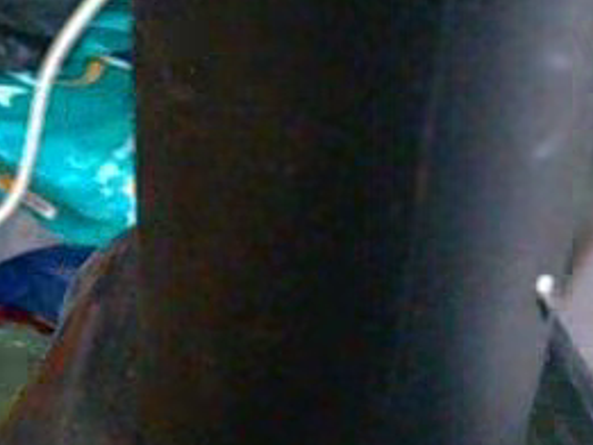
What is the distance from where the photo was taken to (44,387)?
66mm

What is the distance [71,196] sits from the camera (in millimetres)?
608

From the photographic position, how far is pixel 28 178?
23.82 inches

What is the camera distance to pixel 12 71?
654mm

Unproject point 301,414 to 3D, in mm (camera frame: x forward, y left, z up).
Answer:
(54, 0, -11)

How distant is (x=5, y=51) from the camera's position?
2.110 feet

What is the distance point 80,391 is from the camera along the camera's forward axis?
0.06 meters

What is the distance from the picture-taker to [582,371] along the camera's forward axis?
7.1cm

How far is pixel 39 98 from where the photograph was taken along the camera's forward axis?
57.2 cm

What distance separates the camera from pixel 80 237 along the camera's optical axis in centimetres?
61.9
